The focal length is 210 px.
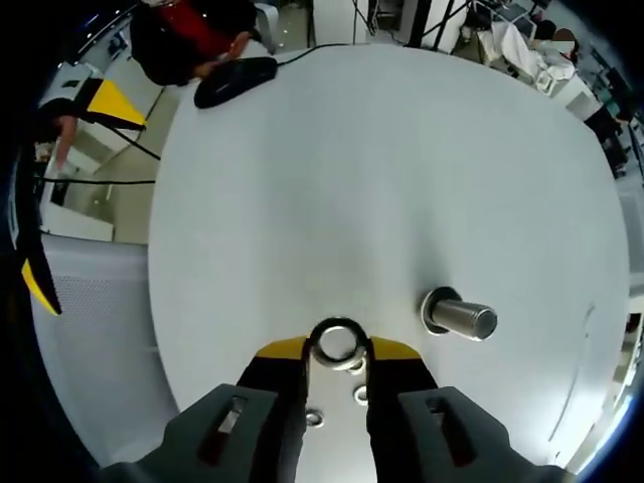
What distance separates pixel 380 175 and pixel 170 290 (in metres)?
0.219

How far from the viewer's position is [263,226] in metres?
0.163

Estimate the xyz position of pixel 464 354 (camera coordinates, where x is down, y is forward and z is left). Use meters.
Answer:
(0.093, 0.140, -0.115)

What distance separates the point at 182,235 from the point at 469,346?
277 mm

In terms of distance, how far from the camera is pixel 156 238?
16.9 centimetres

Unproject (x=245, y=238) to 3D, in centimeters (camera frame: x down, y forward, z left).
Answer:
(-0.6, 16.3, 6.9)

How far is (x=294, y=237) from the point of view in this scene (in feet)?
0.527

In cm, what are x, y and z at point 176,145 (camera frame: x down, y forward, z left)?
(-12.1, 18.6, 18.4)

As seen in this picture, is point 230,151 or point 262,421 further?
point 230,151

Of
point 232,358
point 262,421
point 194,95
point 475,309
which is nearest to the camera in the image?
point 262,421

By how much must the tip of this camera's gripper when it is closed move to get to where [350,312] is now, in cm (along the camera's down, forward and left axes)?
(-1.3, 2.5, -1.1)

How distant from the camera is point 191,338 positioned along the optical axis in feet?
0.501

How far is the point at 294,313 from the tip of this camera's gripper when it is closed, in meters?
0.043

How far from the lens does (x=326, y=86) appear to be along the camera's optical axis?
0.184 m

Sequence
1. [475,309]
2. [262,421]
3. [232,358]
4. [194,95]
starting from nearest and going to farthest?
[262,421] → [475,309] → [232,358] → [194,95]

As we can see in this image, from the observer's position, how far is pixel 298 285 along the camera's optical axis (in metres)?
0.155

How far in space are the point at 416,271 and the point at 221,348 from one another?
6.76 inches

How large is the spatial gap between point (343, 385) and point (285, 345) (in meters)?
0.087

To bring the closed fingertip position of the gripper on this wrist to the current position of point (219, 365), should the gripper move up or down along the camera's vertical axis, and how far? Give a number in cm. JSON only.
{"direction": "down", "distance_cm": 4.3}

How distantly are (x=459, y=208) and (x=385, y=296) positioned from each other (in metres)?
0.098

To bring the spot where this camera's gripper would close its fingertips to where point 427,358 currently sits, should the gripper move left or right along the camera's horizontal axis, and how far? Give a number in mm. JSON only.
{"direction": "right", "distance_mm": 73}

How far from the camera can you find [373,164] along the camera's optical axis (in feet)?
0.546

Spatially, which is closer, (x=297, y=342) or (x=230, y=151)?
(x=297, y=342)

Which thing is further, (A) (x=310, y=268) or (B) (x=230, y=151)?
(B) (x=230, y=151)

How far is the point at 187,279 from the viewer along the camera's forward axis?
0.161 metres

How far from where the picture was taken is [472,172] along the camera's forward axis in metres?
0.162

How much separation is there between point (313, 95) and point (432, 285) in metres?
0.213
